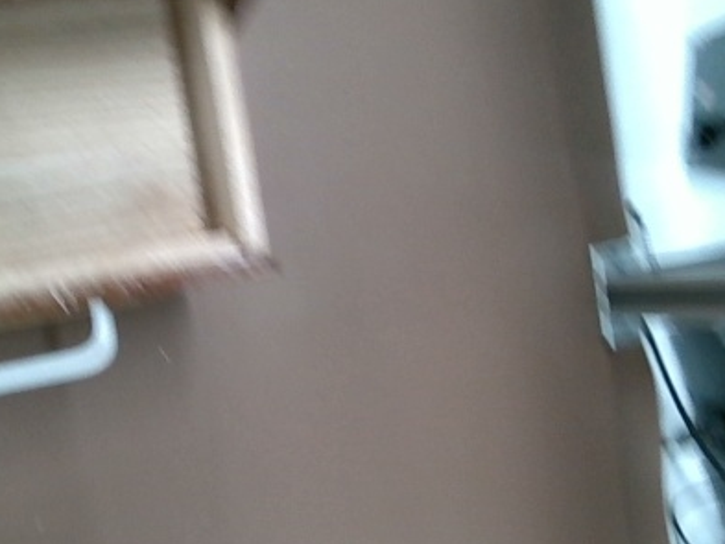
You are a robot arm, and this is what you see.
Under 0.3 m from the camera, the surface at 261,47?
Nope
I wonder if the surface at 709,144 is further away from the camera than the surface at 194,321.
Yep
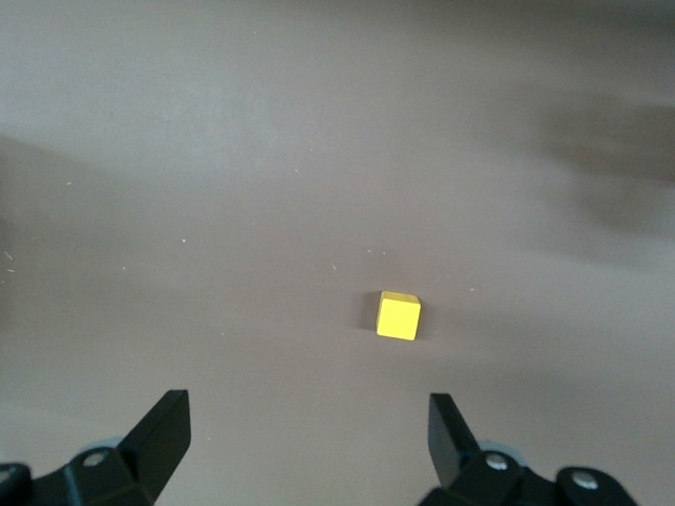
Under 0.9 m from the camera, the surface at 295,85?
Yep
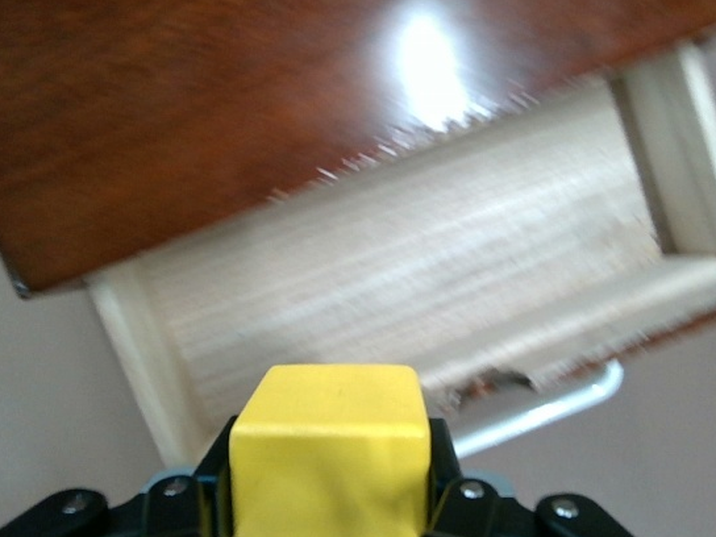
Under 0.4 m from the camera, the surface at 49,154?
Yep
